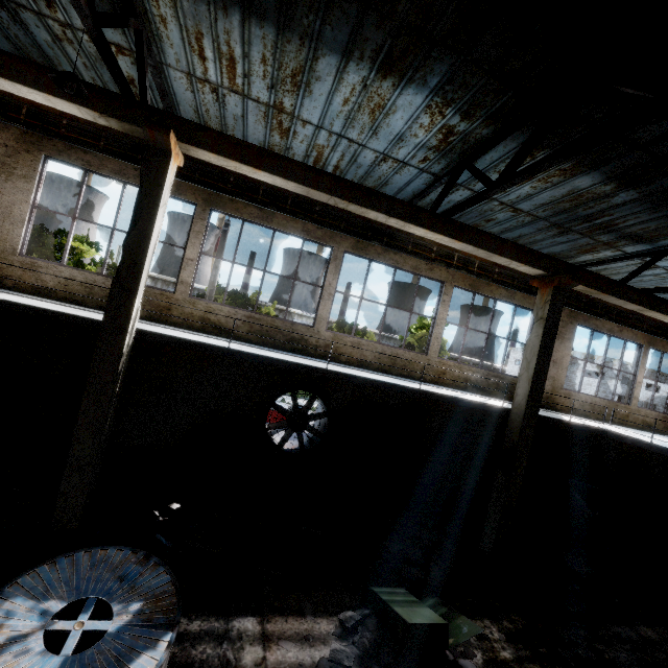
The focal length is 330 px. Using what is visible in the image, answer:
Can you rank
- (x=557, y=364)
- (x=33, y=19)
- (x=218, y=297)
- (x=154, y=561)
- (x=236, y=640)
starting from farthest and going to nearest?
1. (x=218, y=297)
2. (x=557, y=364)
3. (x=33, y=19)
4. (x=236, y=640)
5. (x=154, y=561)

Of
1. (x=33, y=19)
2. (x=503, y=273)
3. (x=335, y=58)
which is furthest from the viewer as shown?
(x=503, y=273)

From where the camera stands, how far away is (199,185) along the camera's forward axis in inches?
367

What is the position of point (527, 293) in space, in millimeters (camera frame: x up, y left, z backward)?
(1481, -7137, -12312)

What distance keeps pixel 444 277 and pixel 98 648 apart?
37.5 feet

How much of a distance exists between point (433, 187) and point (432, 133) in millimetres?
1945

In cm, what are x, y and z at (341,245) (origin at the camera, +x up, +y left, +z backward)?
(278, -25, -1053)

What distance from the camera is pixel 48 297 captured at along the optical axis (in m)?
8.61

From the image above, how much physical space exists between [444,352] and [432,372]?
19.2 m

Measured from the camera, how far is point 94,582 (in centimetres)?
417

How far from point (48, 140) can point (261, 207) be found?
5405 millimetres

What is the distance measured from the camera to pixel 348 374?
26.7 ft

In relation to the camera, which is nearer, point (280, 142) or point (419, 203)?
point (280, 142)

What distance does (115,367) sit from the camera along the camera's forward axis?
6.35 meters

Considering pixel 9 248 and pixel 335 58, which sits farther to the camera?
pixel 9 248

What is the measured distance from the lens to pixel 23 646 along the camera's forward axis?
3.40 meters

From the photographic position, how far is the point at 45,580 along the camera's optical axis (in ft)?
13.2

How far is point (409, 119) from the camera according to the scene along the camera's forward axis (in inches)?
273

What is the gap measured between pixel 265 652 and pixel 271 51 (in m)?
9.94

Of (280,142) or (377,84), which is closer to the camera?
(377,84)

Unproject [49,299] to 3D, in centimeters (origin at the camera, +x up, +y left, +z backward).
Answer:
(90, 734, -862)

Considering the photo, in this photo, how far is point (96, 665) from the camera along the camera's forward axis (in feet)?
11.2

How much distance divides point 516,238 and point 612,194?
3440 millimetres
